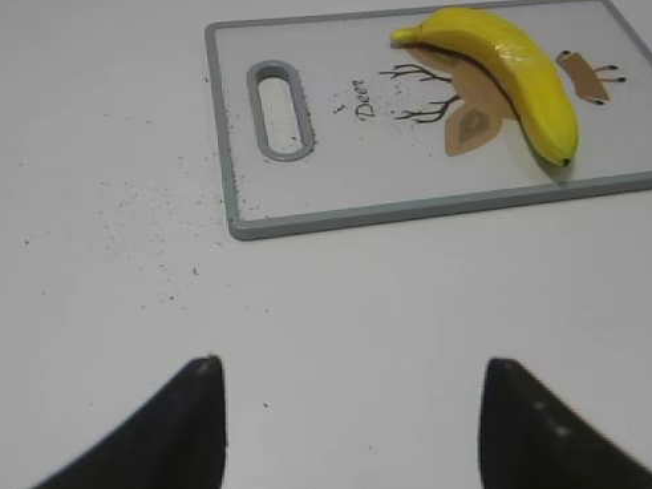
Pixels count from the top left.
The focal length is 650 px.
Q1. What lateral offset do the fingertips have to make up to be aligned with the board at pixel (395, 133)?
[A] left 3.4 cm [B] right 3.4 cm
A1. B

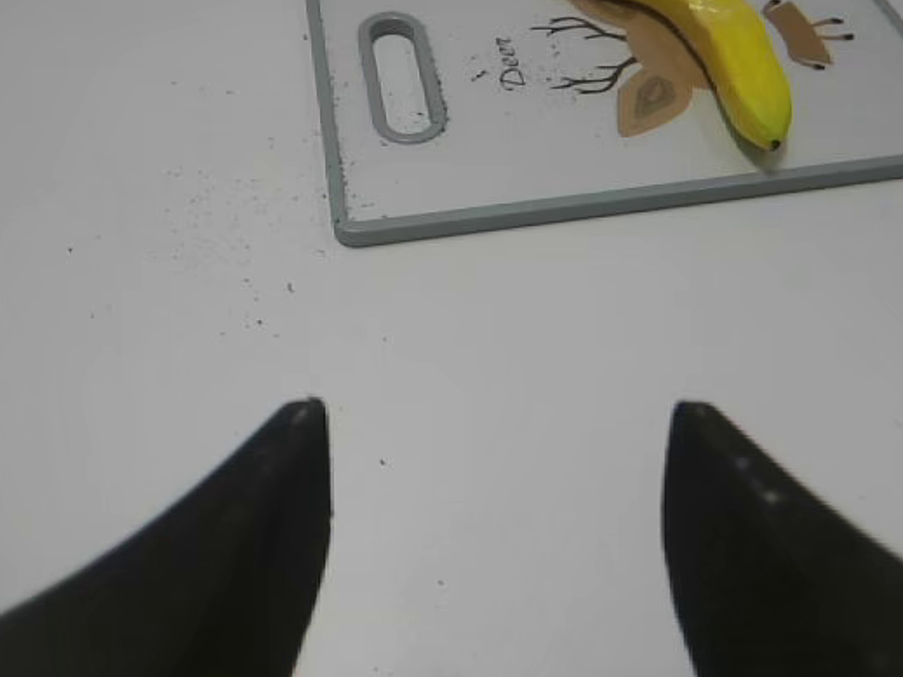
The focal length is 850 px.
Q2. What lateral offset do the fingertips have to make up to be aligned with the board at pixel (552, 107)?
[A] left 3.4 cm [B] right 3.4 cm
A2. B

